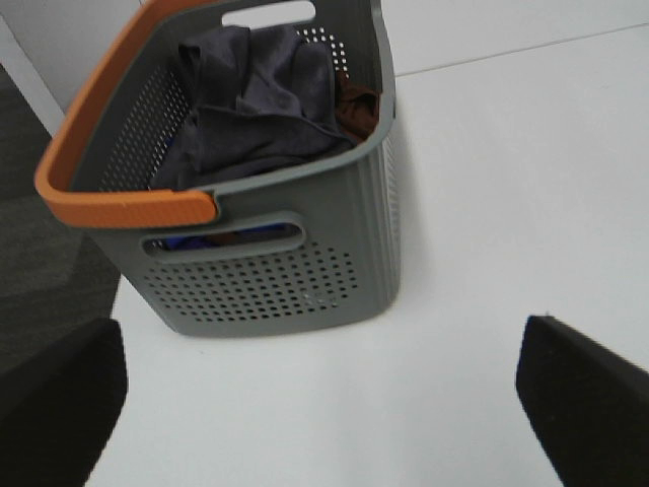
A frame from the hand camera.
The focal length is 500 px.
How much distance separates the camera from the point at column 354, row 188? 33.1 centimeters from the camera.
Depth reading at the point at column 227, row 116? The depth is 48.0 centimeters.
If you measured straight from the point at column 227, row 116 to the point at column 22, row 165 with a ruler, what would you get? ~198.5 centimeters
